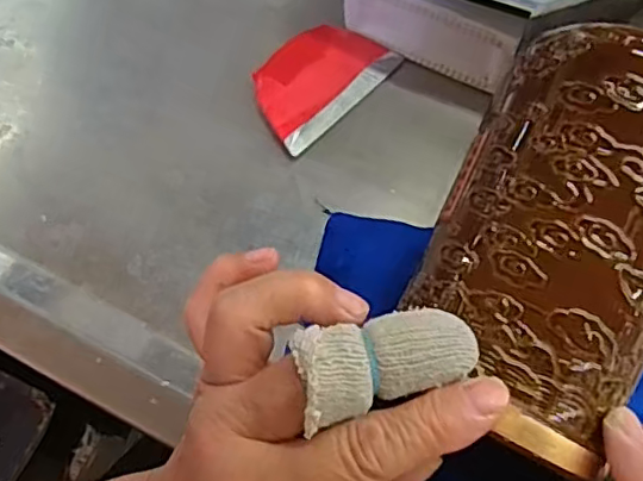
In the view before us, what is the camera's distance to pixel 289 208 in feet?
1.226

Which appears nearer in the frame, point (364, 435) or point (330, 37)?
point (364, 435)

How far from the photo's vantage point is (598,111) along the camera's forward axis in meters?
0.228

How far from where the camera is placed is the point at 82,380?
0.330 metres

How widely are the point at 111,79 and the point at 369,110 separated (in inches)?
15.19

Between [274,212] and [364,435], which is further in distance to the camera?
[274,212]

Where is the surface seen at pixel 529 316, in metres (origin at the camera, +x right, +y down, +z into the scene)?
(0.066, 0.024, 0.220)

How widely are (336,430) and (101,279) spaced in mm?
201

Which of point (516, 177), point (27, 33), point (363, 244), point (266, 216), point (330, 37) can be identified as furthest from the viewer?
point (27, 33)

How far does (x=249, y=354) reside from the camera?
0.219 meters

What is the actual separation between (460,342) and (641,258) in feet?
0.222

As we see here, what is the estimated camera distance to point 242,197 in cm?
37.8

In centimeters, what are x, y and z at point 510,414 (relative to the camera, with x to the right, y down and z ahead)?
(5.8, 5.3, 21.0)

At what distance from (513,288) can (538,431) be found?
45mm

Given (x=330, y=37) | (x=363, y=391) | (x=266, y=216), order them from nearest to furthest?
(x=363, y=391)
(x=266, y=216)
(x=330, y=37)

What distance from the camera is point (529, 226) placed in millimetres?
226

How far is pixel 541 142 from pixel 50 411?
0.629m

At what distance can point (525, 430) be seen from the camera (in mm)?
211

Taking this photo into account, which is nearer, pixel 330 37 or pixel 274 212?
pixel 274 212

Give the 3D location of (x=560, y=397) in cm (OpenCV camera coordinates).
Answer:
(7.5, 4.9, 21.6)

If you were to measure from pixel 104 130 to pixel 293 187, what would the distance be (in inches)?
15.04

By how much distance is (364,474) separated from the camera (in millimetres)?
197

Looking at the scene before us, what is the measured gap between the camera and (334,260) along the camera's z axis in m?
0.341
